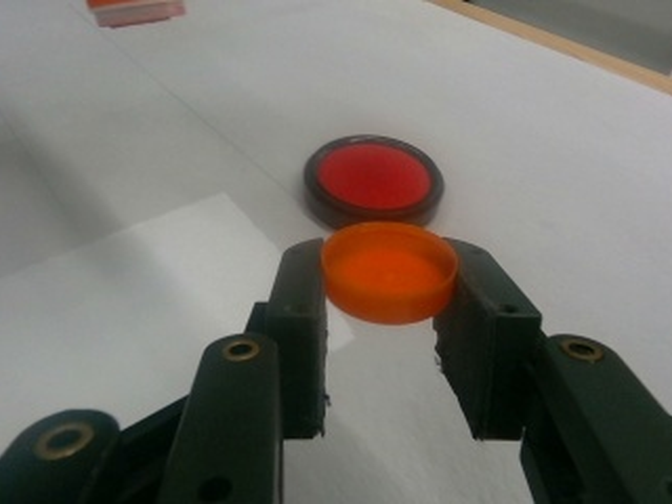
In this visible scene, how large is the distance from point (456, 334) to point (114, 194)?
193mm

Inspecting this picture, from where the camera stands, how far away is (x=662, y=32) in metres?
1.252

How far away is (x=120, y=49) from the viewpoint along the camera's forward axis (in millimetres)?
333

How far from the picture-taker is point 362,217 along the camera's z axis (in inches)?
7.92

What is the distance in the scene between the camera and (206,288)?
0.604ft

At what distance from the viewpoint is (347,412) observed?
5.92 inches

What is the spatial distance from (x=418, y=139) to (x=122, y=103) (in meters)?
0.182

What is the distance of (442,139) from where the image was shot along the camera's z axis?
0.272 metres

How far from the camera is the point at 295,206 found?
0.222 metres

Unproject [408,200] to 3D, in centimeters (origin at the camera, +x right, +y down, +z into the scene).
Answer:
(3.4, -2.4, 21.1)

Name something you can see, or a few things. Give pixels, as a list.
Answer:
- orange cap (387, 271)

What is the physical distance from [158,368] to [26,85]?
239 millimetres

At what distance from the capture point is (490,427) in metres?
0.074

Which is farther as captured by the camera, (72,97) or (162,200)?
(72,97)

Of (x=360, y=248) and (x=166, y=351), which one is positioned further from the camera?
(x=166, y=351)

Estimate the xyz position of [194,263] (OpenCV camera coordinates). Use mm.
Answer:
(-60, 5, 193)

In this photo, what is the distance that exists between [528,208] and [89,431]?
0.221 meters

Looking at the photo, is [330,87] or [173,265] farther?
[330,87]
